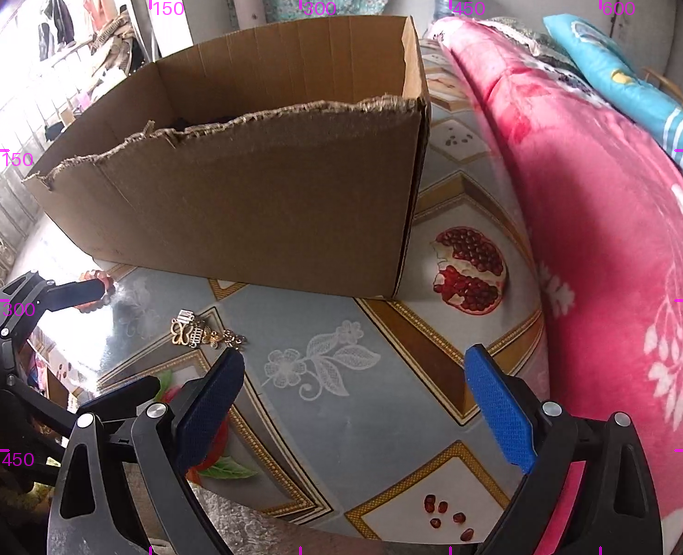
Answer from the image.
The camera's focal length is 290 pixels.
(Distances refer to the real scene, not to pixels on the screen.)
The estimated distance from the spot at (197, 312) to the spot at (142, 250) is 6 cm.
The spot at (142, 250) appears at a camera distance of 16 cm.
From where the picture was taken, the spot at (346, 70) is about 23 cm away.
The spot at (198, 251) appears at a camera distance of 15 cm.
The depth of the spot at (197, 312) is 16 cm.
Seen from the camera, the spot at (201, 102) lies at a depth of 27 cm.
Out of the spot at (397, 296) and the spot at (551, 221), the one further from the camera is the spot at (551, 221).
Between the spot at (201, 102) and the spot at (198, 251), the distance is 25 cm.
